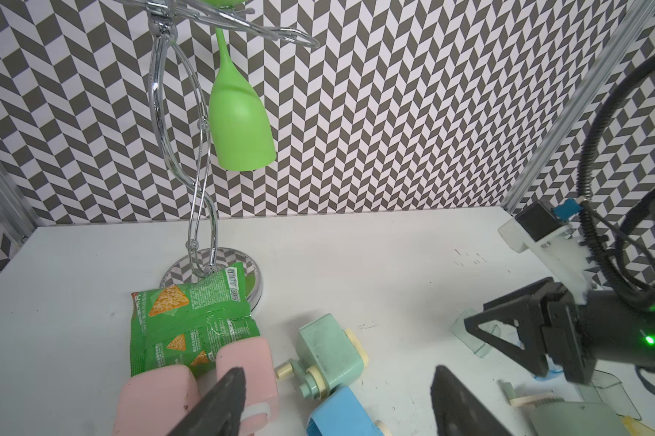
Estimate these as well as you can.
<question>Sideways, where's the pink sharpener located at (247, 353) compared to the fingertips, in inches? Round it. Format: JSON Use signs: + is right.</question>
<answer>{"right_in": -3}</answer>
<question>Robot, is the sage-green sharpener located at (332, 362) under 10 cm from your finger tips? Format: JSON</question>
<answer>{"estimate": false}</answer>
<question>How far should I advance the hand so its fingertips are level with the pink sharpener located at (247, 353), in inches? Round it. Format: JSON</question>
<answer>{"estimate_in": 4}</answer>
